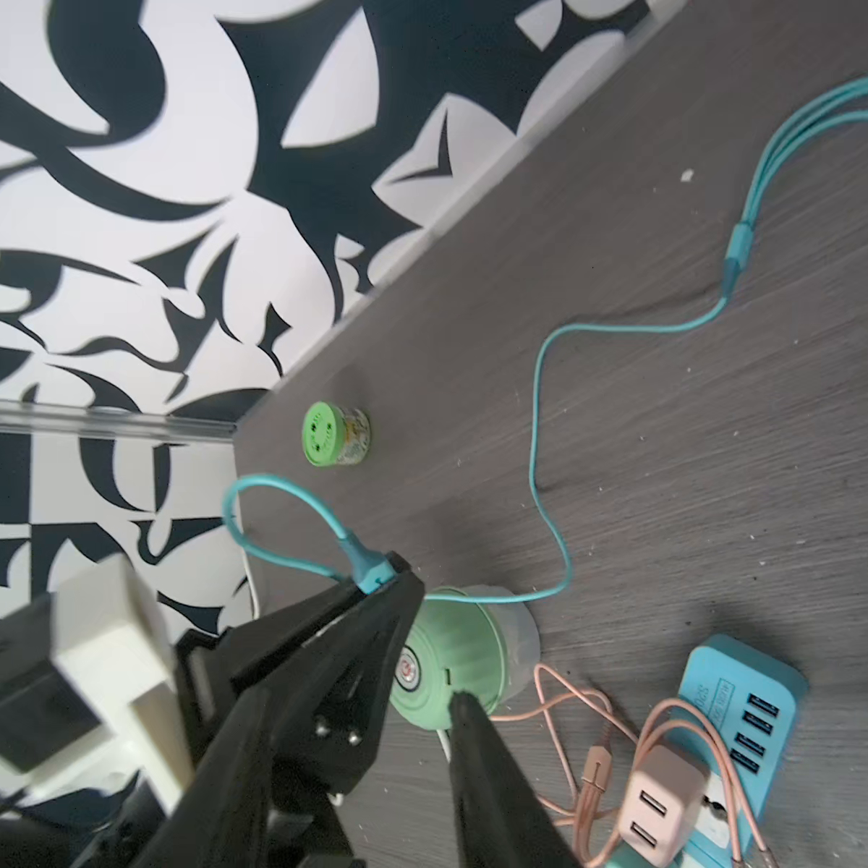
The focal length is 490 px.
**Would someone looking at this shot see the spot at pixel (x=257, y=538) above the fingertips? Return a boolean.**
True

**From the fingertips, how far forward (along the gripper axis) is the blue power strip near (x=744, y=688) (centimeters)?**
11.5

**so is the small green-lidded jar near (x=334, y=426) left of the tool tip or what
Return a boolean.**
True

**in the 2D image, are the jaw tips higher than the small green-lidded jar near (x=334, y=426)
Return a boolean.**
False

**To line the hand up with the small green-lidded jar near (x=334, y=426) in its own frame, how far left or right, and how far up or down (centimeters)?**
left by 5.2; down by 13.4

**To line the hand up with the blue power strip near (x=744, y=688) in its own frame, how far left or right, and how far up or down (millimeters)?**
right by 194; down by 139

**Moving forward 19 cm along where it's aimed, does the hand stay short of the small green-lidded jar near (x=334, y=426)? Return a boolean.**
True

